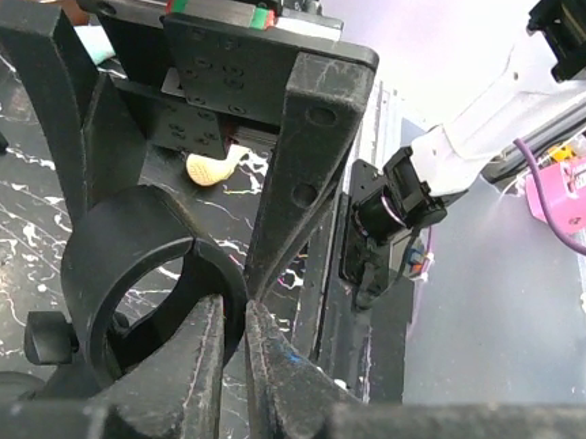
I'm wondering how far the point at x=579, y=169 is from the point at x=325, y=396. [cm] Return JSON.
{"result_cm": 96.3}
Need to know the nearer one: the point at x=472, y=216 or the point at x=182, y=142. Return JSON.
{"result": "point at x=182, y=142"}
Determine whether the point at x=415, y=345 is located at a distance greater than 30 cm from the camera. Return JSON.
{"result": true}
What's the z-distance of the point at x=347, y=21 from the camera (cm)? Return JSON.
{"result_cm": 81.3}
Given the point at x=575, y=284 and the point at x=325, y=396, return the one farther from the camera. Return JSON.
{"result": "point at x=575, y=284"}
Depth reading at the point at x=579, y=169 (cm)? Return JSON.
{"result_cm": 91.9}
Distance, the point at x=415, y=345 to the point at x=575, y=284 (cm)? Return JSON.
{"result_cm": 43.4}
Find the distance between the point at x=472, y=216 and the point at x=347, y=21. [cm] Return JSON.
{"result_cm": 35.9}
